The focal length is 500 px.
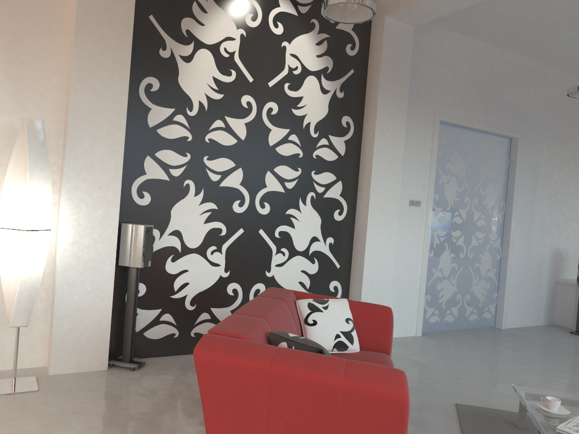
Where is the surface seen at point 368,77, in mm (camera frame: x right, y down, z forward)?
(808, -1427, 5135)

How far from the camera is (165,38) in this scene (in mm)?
4078

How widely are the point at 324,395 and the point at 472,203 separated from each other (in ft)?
15.6

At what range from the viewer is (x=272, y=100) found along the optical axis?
15.1 ft

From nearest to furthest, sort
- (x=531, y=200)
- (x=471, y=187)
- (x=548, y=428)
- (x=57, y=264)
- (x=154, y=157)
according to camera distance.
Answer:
(x=548, y=428) → (x=57, y=264) → (x=154, y=157) → (x=471, y=187) → (x=531, y=200)

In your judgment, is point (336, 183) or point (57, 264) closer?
point (57, 264)

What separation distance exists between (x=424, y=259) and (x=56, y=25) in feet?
14.0

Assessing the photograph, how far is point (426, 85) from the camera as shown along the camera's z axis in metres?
5.58

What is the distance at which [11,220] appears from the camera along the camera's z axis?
3.21 metres

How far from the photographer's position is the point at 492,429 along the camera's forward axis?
324cm

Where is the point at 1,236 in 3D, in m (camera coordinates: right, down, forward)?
(-1.85, 0.13, 3.23)

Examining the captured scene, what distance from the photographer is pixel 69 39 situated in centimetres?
372

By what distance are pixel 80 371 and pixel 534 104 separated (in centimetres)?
616

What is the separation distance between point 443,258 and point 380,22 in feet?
9.15

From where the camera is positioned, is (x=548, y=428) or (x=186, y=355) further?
(x=186, y=355)

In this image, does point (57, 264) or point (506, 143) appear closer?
point (57, 264)

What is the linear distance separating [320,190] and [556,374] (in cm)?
277

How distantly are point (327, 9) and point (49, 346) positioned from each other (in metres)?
3.16

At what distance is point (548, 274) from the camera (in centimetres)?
696

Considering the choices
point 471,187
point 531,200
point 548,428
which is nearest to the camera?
point 548,428

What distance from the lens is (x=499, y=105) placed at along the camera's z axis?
623cm

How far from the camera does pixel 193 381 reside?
3693mm

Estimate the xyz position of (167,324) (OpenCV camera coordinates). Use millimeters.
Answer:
(-1030, 901, 4218)
